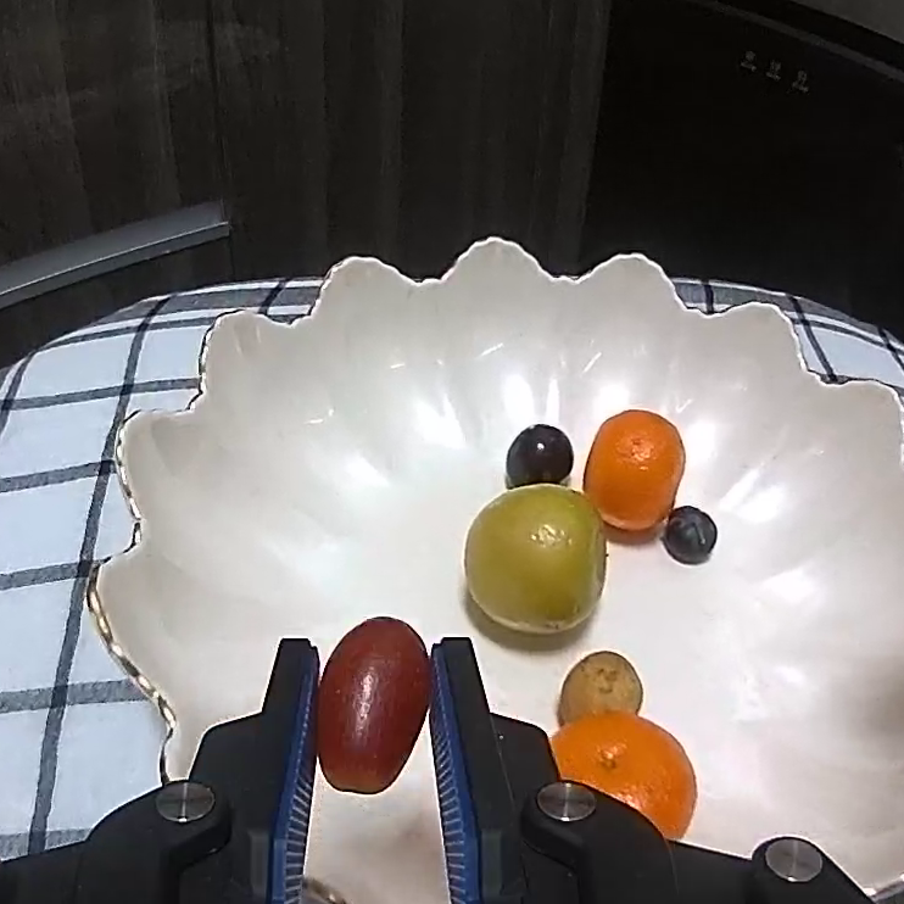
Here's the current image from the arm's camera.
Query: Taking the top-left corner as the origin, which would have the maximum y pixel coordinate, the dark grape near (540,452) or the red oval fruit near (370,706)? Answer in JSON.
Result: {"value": "the red oval fruit"}
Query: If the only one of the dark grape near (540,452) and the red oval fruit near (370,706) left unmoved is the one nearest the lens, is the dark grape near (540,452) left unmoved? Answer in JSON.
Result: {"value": "no"}
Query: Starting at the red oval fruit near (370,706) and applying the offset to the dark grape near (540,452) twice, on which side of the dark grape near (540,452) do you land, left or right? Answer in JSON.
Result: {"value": "right"}
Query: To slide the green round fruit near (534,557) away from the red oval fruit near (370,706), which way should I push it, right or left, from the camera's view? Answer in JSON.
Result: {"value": "right"}
